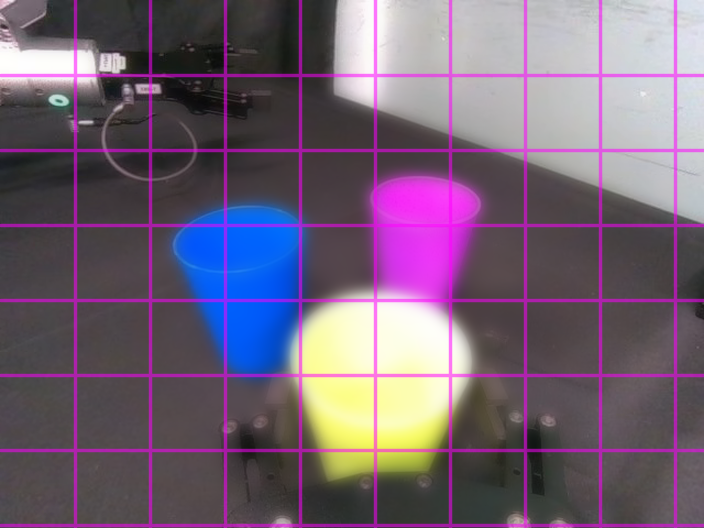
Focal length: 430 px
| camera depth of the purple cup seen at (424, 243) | 9.2 inches. |
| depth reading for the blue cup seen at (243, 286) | 7.7 inches. |
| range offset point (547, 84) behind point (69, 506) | 21.1 inches. |
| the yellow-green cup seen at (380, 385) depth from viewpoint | 7.7 inches. |
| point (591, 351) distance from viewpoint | 10.4 inches. |
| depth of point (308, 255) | 13.7 inches. |
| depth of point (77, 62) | 14.3 inches. |
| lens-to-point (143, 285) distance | 12.4 inches. |
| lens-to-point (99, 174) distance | 18.8 inches. |
